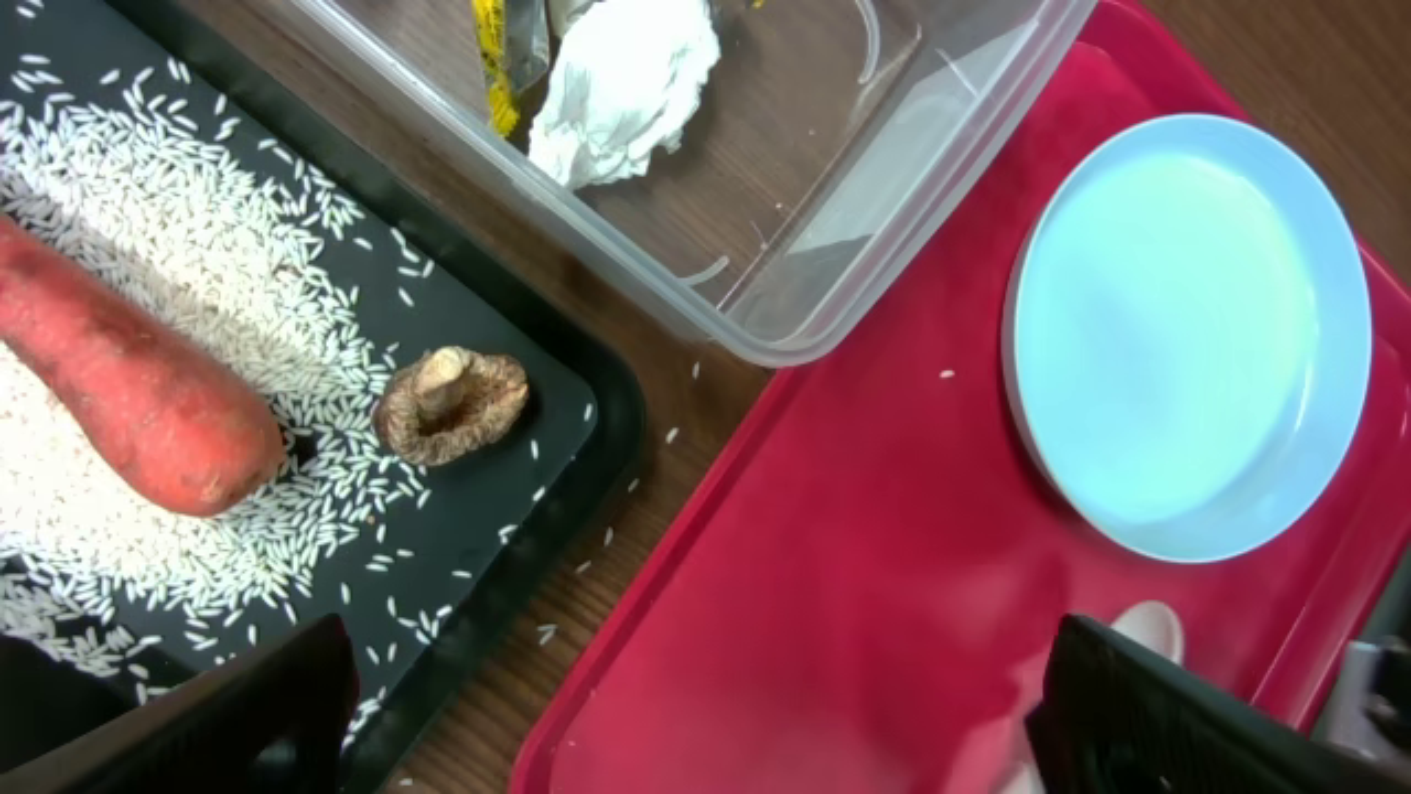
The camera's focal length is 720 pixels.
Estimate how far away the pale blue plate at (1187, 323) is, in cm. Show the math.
True span ≈ 18.8 cm
Edge pixels: (1188, 115), (1188, 561)
Span in pixels = 561 - 115 = 446 px
Distance = focal length × true span / span in pixels = 720 × 18.8 / 446 = 30.3 cm
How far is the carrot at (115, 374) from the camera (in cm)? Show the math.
True span ≈ 3.3 cm
Edge pixels: (79, 425), (155, 320)
Span in pixels = √((155 - 79)² + (425 - 320)²) = 130 px
Distance = focal length × true span / span in pixels = 720 × 3.3 / 130 = 18.3 cm
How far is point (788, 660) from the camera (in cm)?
27.2
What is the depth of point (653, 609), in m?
0.258
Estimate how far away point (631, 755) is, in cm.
25.7
